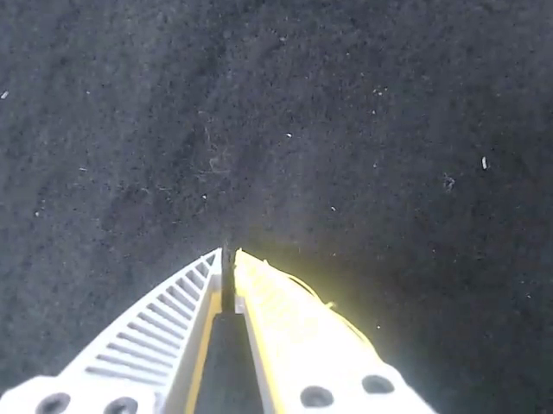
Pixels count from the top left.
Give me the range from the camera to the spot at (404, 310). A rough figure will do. Roughly 13 cm.
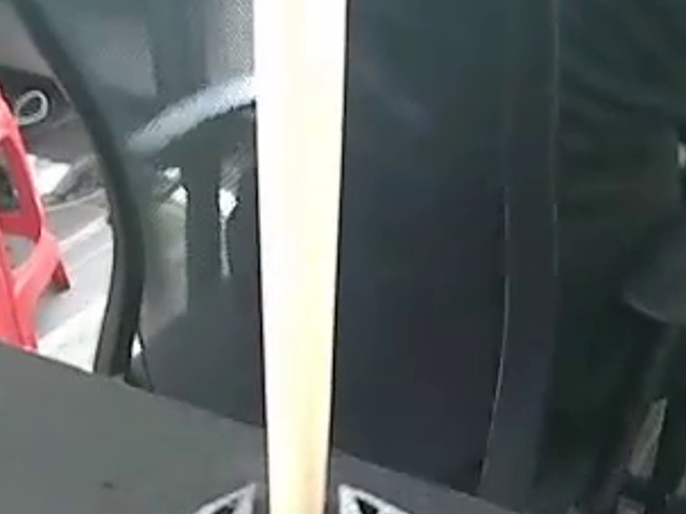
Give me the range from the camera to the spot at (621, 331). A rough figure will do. Roughly 78 cm.
